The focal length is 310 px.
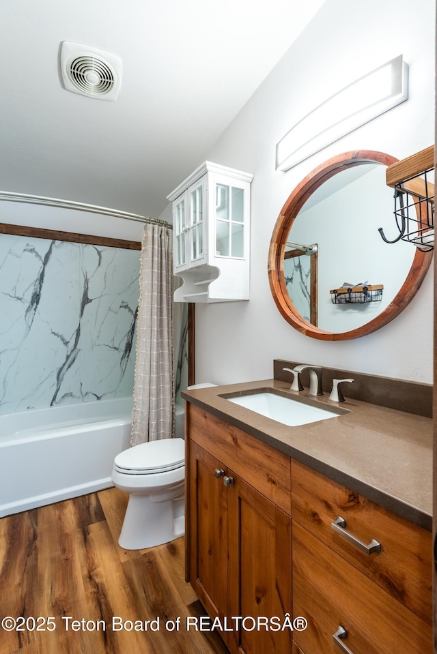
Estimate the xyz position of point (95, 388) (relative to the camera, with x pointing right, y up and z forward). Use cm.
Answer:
(-127, -64, 320)

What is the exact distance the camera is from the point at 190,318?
104 inches

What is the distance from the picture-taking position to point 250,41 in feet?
4.78

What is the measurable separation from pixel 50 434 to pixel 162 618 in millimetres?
1369

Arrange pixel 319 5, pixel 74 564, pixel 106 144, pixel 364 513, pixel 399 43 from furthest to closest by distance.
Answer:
pixel 106 144
pixel 74 564
pixel 319 5
pixel 399 43
pixel 364 513

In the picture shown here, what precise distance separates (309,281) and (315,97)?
2.58ft

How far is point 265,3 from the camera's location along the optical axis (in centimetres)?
129

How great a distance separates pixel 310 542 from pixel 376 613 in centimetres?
17

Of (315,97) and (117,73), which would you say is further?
(117,73)

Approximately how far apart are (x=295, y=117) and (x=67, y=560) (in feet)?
8.09

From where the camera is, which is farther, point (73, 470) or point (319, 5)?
point (73, 470)

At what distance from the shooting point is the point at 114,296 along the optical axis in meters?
3.29

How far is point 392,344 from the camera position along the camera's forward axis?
1.03m

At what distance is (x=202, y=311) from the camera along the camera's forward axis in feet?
8.02

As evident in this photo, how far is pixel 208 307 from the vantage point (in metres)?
2.34

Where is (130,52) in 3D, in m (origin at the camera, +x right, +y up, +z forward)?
(-0.42, 1.32, 1.48)

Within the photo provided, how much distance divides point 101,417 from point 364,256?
292 centimetres

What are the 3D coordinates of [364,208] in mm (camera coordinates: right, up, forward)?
(537, 436, 1133)

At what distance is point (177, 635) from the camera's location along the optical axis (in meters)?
1.21

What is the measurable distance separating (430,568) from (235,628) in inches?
33.9

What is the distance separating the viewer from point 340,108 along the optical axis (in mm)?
1162

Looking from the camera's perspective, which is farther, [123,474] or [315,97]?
[123,474]

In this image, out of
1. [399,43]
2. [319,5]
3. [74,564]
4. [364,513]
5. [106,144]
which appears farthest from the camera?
[106,144]
